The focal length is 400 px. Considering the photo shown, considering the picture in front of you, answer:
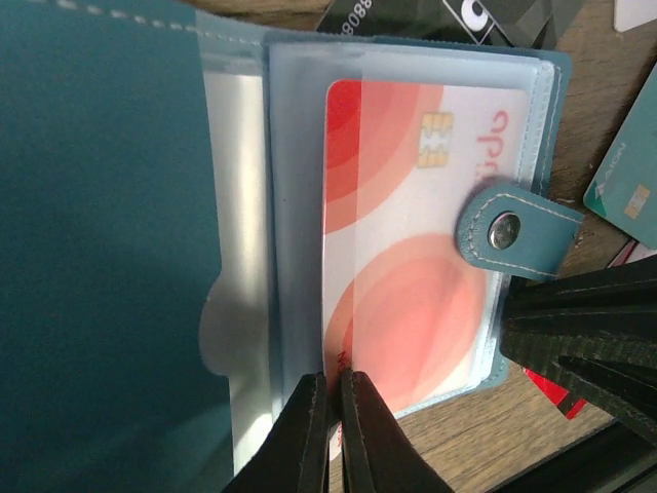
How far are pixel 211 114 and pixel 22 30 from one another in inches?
1.15

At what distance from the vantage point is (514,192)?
9.5 centimetres

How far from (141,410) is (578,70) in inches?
5.57

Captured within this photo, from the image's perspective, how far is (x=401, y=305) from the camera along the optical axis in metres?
0.095

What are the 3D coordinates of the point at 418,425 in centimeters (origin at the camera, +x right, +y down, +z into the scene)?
(2.9, 5.9, 13.5)

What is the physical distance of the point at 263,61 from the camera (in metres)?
0.072

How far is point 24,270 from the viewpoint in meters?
0.069

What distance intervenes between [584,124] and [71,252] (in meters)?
0.137

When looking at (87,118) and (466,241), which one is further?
(466,241)

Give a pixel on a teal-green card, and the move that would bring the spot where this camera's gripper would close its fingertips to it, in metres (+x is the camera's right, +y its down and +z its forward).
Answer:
(626, 185), offset (0.098, -0.056, 0.038)

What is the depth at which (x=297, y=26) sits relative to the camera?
0.080 metres

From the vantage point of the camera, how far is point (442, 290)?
3.93 inches

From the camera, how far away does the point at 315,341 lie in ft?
0.286

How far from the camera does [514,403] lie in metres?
0.153

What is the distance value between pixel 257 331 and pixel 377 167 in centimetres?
4.4

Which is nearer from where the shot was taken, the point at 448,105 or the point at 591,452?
the point at 448,105

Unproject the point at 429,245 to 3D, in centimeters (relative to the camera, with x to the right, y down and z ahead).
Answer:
(2.2, -0.1, 9.3)

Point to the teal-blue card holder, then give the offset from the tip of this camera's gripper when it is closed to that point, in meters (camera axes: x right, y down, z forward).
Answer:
[104, 258], offset (-0.043, -0.033, -0.021)
